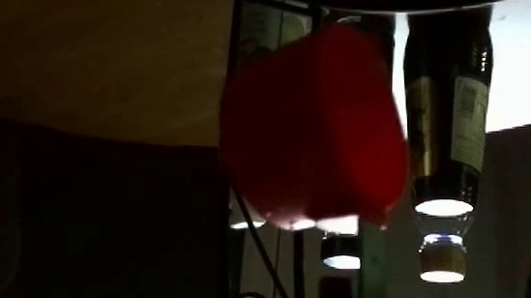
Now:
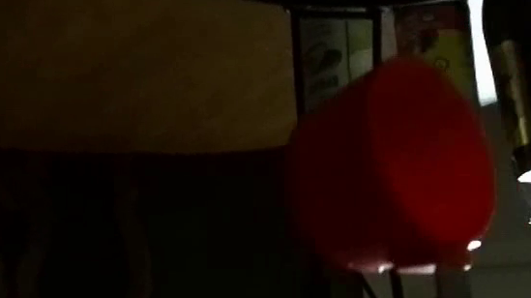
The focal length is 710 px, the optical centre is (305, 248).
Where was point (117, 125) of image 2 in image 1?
[17, 89]
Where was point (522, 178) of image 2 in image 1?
[419, 207]
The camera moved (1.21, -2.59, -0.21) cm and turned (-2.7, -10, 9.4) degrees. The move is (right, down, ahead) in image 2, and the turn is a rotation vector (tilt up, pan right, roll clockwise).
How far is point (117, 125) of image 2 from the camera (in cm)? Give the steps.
In image 1: (17, 89)
Lens distortion: small
With the camera's turn undone = (17, 89) rotated by (2.7, 10, -9.4) degrees = (127, 101)
Shift in y = 101 - 125 = -24 px
Pixels from centre = 101 - 248 = -147 px
Depth = (focal length * move down - pixels from centre * move ahead) / shift = (710 * (-2.59) - (-147) * (-0.21)) / (-24) = (-1838.9 - 30.87) / (-24) = -1869.77 / (-24) = 77.9 cm
